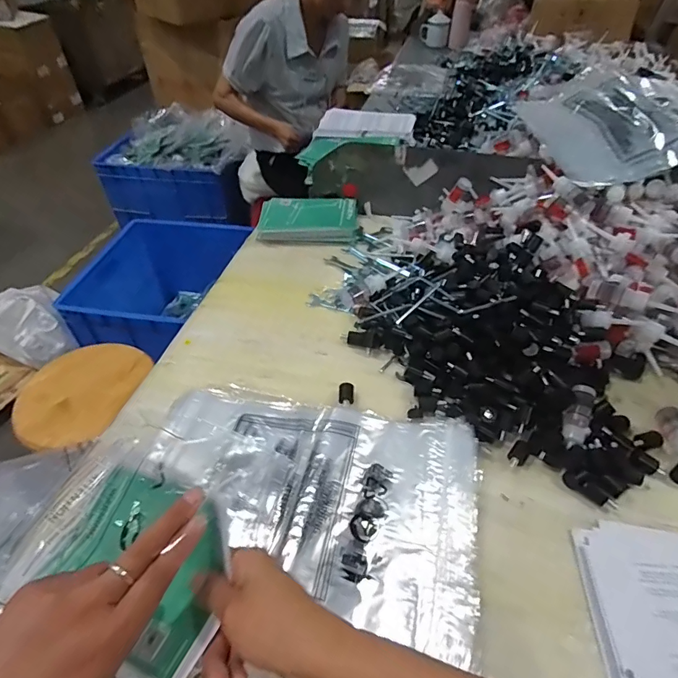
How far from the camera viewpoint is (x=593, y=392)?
53.6 centimetres

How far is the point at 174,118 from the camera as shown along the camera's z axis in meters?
2.18

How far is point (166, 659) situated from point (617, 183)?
81.2 cm

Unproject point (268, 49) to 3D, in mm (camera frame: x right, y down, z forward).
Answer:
(-205, -839, 1296)

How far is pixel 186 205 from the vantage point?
2.03 m

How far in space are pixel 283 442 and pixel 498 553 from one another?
0.845 ft

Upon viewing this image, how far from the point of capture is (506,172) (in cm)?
80.2

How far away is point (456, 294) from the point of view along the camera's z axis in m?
0.64

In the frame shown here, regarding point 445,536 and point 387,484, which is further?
point 387,484

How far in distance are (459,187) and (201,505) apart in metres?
0.71

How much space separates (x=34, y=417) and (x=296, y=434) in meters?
0.67

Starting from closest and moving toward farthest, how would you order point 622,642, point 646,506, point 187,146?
point 622,642
point 646,506
point 187,146

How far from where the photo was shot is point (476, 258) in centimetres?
69.8

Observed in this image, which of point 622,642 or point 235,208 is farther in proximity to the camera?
point 235,208

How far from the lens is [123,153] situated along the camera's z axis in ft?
6.48

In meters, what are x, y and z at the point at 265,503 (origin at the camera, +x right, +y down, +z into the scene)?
(-0.078, 0.176, 0.479)

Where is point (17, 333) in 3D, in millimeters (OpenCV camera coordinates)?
(-1003, -18, 1396)

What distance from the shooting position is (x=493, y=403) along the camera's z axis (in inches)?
21.53

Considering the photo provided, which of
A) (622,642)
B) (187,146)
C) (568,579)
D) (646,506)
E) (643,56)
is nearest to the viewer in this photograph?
(622,642)

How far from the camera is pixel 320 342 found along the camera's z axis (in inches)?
25.54

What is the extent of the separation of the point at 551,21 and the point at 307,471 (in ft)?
5.72

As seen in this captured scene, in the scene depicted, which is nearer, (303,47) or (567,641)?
(567,641)

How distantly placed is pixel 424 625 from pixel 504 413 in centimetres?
25.4
